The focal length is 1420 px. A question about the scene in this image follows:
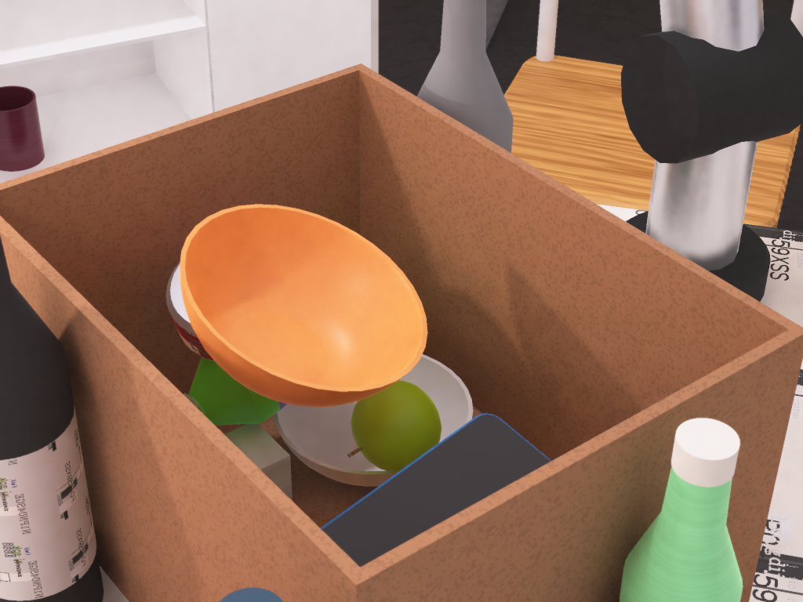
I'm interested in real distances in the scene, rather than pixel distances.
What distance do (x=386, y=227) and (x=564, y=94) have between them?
1.18 m

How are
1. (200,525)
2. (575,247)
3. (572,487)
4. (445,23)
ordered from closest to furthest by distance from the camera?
(572,487) → (200,525) → (575,247) → (445,23)

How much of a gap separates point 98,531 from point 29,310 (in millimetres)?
187

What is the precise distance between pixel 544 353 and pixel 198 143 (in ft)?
0.88

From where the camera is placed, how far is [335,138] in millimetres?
1022

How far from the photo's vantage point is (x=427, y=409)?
0.90m

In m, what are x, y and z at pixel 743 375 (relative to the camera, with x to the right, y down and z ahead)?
(0.177, 0.039, 0.736)

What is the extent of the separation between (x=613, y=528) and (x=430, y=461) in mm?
112

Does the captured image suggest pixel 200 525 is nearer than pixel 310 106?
Yes

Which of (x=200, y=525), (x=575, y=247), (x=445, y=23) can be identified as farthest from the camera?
(x=445, y=23)

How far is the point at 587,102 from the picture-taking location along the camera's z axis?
2.15m

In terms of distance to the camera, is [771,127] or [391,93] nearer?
[391,93]

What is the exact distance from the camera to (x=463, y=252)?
982 mm

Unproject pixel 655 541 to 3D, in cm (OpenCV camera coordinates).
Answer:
(12.6, 11.9, 70.1)

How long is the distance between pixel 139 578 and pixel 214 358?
0.15 metres

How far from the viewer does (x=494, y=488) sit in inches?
30.49

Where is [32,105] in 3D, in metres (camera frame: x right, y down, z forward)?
(-0.530, -0.281, 2.040)

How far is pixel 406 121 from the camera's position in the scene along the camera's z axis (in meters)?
0.98

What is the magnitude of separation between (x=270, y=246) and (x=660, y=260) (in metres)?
0.24

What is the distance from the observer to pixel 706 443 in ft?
2.19

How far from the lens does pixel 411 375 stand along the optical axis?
103.2 cm

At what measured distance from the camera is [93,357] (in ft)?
2.54
